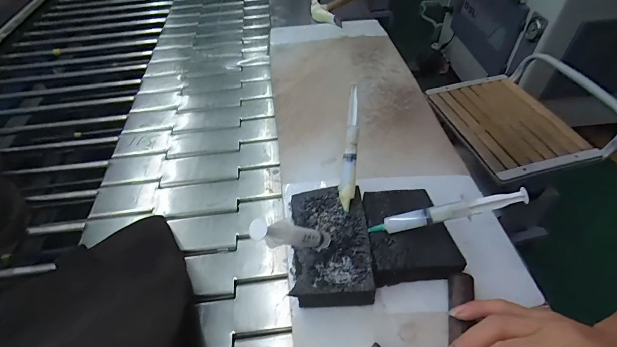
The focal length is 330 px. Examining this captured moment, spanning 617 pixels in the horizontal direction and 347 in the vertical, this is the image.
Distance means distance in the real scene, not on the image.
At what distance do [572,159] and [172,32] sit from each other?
41.46 inches

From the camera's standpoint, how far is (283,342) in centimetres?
35.7

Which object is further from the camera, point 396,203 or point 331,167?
point 331,167

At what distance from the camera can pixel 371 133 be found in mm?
502

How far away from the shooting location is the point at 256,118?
2.025ft

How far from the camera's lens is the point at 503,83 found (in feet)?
3.30

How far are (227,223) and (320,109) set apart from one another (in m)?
0.23

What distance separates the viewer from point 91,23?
3.282 ft

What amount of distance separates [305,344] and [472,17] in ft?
5.02

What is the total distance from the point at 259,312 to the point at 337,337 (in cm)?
11.1

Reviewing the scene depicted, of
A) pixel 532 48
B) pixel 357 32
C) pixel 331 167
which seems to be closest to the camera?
pixel 331 167

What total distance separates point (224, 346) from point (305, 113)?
1.121 ft

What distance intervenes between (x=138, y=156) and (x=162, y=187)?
0.313 feet

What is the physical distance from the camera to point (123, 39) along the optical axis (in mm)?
911

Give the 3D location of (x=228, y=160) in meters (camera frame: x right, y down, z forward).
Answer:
(-0.133, -0.022, 0.556)

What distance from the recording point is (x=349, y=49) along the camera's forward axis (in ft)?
2.05

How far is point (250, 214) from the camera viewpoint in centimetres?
47.4

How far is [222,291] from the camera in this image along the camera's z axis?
1.327 ft

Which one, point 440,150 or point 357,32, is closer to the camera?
point 440,150

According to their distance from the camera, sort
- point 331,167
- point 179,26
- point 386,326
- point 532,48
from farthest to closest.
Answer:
point 532,48 → point 179,26 → point 331,167 → point 386,326

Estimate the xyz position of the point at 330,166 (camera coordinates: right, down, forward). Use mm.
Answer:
(31, -10, 450)

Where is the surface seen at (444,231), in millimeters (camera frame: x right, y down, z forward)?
(141, 60, 343)
